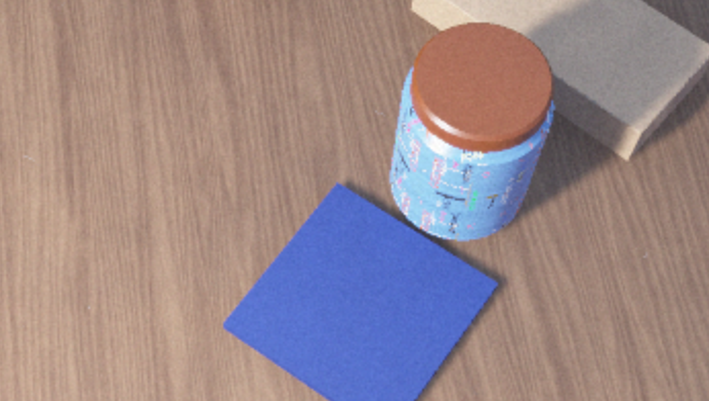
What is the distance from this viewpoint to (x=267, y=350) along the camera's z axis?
657 mm

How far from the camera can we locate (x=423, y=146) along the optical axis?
0.628 m

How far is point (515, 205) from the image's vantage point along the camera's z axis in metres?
0.684

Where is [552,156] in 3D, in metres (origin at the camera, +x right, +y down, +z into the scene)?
(0.115, -0.026, 0.730)

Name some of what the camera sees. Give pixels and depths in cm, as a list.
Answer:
- box [574, 25]: 73.7 cm
- tile [361, 309]: 67.0 cm
- jar [470, 129]: 60.6 cm

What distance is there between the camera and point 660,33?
2.417 feet

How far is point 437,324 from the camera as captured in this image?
66.9 centimetres

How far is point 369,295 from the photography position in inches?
26.56

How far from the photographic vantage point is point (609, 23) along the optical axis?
738mm

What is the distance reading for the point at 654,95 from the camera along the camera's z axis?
71.6 cm

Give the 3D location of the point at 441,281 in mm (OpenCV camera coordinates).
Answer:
(48, 45, 681)
